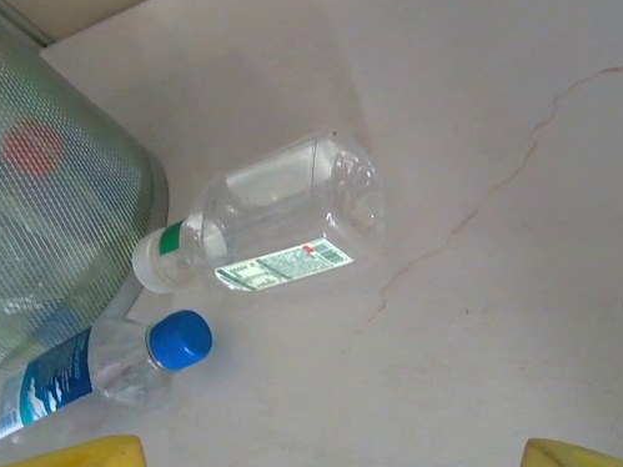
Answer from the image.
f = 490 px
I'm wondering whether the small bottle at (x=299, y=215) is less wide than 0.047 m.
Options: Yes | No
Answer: No
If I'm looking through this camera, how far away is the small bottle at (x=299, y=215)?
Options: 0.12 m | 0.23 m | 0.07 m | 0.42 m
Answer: 0.23 m
